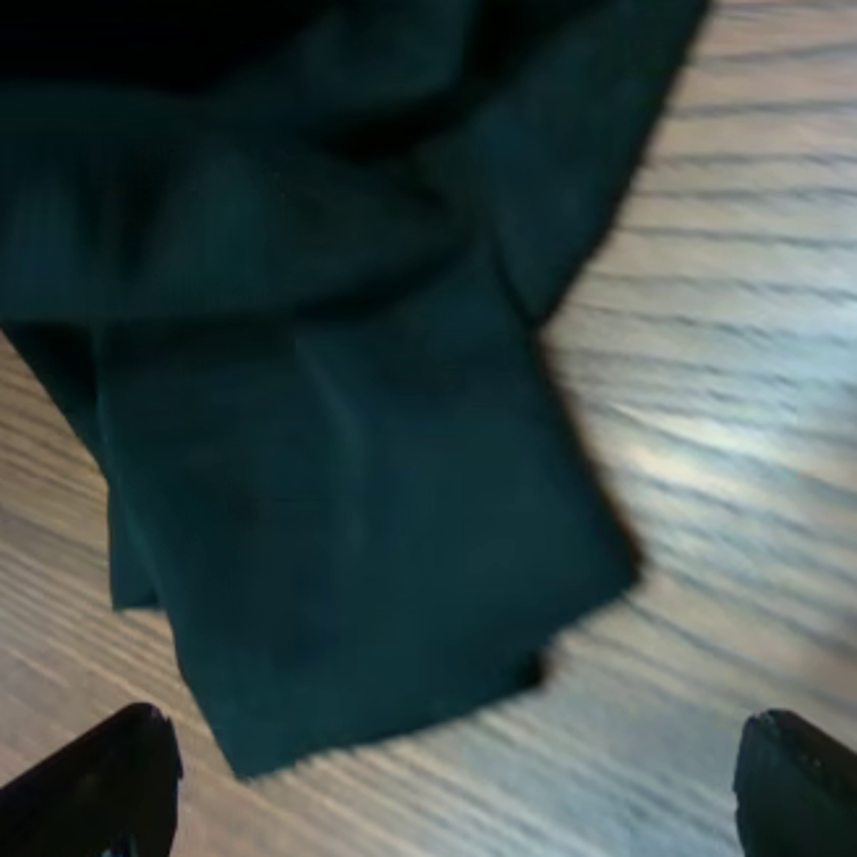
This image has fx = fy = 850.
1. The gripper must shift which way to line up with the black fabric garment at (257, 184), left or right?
Left.
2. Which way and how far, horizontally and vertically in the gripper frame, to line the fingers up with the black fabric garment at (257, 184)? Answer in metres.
Left: 0.041 metres, then up: 0.048 metres.
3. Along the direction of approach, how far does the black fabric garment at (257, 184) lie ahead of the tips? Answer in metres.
Around 0.106 metres.
